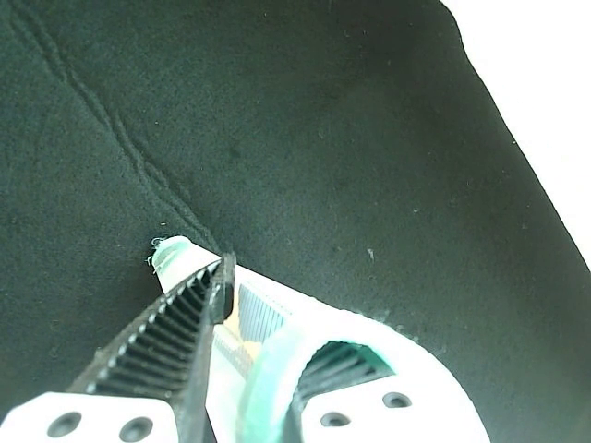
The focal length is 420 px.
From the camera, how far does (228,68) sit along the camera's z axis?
1.120 feet

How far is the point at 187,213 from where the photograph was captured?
30.8 cm

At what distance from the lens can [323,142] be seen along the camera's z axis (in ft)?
1.127

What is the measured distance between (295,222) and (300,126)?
7.8cm

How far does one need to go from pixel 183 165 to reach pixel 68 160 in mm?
91

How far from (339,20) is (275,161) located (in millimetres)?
142

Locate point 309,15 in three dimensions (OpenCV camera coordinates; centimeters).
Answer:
(1.2, -17.6, 36.3)

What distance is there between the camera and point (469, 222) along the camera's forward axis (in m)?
0.364

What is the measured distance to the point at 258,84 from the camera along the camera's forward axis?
337 mm

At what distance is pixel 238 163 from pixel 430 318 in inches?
8.26

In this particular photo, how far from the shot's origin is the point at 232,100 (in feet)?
1.093

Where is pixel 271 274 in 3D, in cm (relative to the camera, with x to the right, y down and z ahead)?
(-1.9, 4.3, 32.1)

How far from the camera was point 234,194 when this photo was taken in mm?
318

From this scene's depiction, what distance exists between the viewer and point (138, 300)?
11.53 inches

